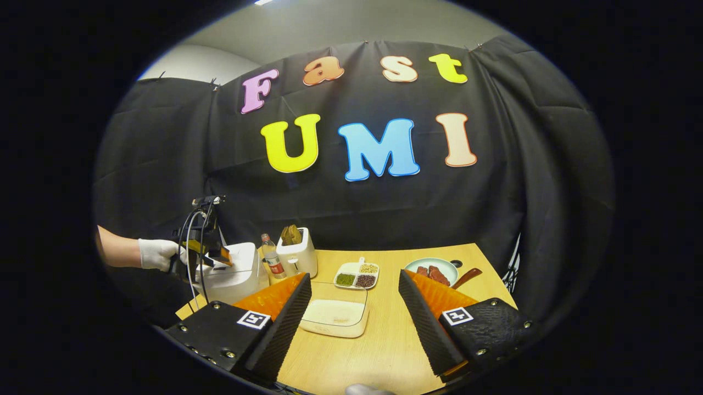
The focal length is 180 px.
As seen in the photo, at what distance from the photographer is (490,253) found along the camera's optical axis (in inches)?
27.88

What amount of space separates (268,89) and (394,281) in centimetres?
120.8

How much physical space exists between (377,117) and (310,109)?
1.060ft

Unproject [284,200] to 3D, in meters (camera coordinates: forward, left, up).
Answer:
(0.842, 0.343, 0.003)

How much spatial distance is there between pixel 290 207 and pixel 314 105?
1.918 feet

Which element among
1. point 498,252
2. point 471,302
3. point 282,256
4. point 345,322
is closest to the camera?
point 471,302

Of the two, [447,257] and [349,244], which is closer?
[447,257]

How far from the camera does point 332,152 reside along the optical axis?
76.3 cm

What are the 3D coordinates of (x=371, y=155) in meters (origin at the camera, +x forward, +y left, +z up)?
(0.740, -0.082, 0.224)

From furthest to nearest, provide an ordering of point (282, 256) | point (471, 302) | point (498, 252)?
point (498, 252) > point (282, 256) > point (471, 302)

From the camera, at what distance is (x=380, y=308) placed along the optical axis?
1.361ft

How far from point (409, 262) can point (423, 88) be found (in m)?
0.89

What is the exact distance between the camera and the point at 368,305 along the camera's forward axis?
0.43m

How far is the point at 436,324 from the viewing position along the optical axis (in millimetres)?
61

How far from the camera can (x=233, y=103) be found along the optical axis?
755mm

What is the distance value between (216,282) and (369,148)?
805 millimetres

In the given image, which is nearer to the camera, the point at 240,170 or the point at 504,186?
the point at 504,186

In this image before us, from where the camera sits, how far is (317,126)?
2.435ft

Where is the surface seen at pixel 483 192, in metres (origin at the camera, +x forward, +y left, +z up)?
(0.687, -0.635, 0.048)

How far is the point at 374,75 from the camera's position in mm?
651

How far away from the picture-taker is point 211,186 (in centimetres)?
84.9

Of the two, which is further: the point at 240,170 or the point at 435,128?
the point at 240,170

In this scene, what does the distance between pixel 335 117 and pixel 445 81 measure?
24.43 inches
